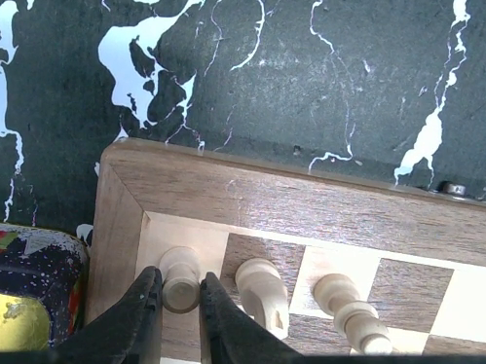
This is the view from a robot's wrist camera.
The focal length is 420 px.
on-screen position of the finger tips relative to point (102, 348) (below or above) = above
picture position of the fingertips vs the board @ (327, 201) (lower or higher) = lower
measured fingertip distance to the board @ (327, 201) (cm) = 6.3
